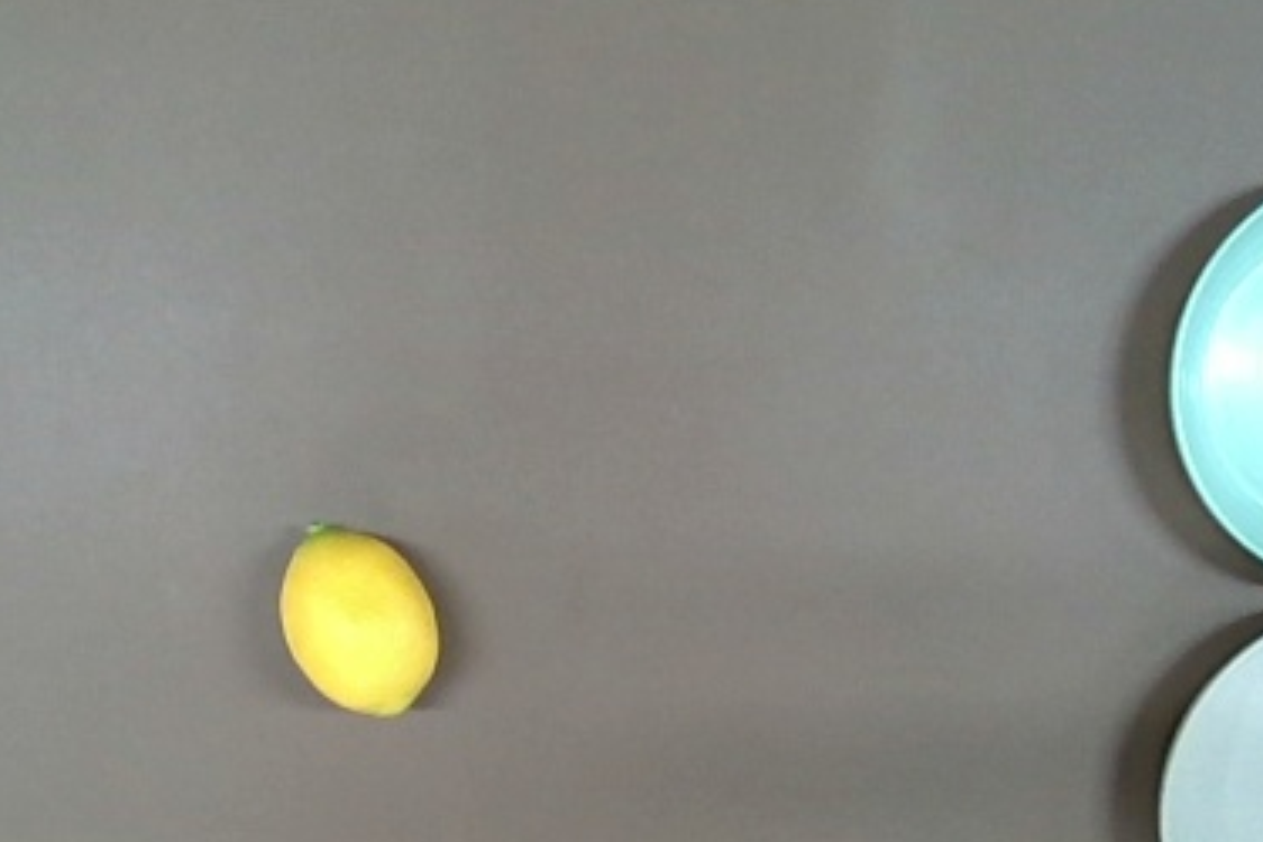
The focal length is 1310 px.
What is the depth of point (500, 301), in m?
0.617
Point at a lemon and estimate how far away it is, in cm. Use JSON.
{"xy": [365, 624], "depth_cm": 57.8}
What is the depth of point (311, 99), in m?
0.608
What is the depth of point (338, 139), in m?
0.610
